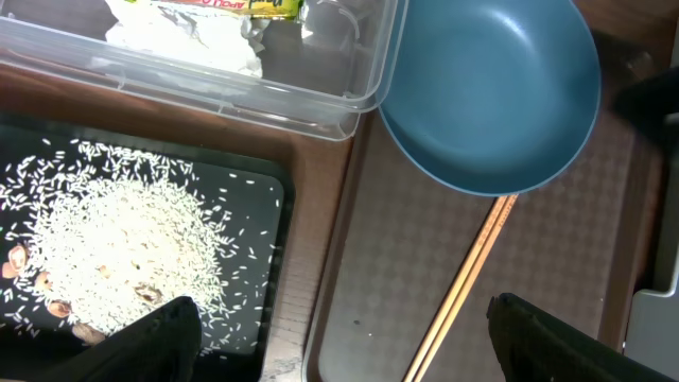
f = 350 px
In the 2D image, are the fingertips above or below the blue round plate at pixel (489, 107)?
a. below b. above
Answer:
a
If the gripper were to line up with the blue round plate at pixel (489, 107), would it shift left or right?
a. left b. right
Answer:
b
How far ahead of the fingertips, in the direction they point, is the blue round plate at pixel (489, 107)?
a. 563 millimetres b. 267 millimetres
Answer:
b
